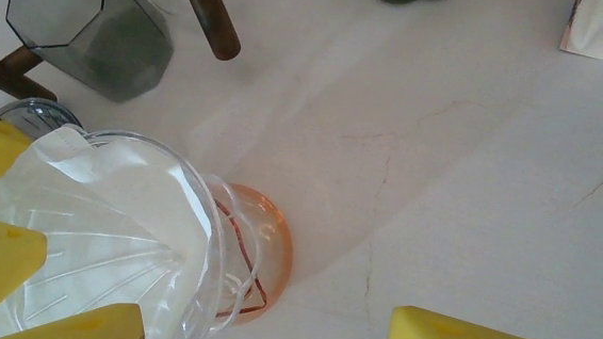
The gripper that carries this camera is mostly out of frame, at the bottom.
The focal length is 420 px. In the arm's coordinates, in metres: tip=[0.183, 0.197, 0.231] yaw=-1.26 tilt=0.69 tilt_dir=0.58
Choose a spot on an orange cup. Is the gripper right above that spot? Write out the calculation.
Orange cup: pixel (267, 240)
Going straight down, the gripper lands at: (331, 280)
Gap right in the image ≈ -0.046 m
Gap up in the image ≈ 0.029 m
Image right, in the arm's axes = (cos(yaw), sin(yaw)) = (cos(-1.26), sin(-1.26)) = (0.306, -0.952)
Image up, in the arm's axes = (-sin(yaw), cos(yaw)) = (0.952, 0.306)
Move = gap right · image right + gap up · image up = -0.046 · (0.306, -0.952) + 0.029 · (0.952, 0.306) = (0.014, 0.053) m
Goal = tip + move = (0.183, 0.197) + (0.014, 0.053) = (0.197, 0.250) m
Distance to move = √(0.014² + 0.053²) = 0.055 m
Lined up (within 0.02 m)? 0.055 ≥ 0.02, so no
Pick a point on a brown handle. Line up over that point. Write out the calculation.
Brown handle: pixel (207, 5)
Going straight down, the gripper lands at: (331, 280)
Gap right in the image ≈ -0.073 m
Gap up in the image ≈ 0.182 m
Image right, in the arm's axes = (cos(yaw), sin(yaw)) = (cos(-1.26), sin(-1.26)) = (0.306, -0.952)
Image up, in the arm's axes = (-sin(yaw), cos(yaw)) = (0.952, 0.306)
Move = gap right · image right + gap up · image up = -0.073 · (0.306, -0.952) + 0.182 · (0.952, 0.306) = (0.151, 0.125) m
Goal = tip + move = (0.183, 0.197) + (0.151, 0.125) = (0.334, 0.322) m
Distance to move = √(0.151² + 0.125²) = 0.196 m
Already lined up (within 0.02 m)? 0.196 ≥ 0.02, so no
